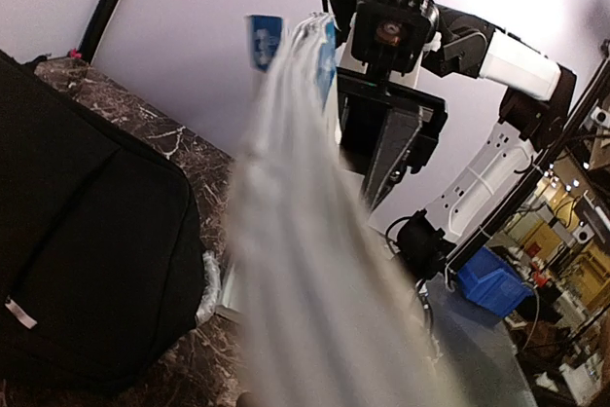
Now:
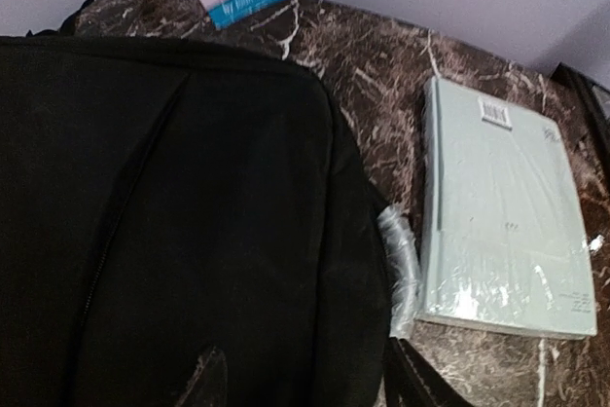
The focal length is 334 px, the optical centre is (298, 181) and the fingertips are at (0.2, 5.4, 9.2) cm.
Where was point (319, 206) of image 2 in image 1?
[176, 230]
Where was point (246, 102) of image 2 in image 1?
[147, 174]
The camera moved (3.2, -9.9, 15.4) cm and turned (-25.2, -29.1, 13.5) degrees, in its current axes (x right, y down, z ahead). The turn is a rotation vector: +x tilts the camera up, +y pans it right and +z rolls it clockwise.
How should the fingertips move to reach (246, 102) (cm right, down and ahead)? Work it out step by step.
In image 1: (147, 174)
Lens distortion: too large to triangulate
Estimated depth ≈ 20.1 cm
Right of the camera ≈ -3.2 cm
Down from the camera ≈ -4.9 cm
From the fingertips = (right, down, depth) − fingertips = (-3.2, -4.9, 20.1) − (0.2, 5.4, 9.2) = (-3.4, -10.3, 10.9) cm
Would closing now pinch that exact spot? no
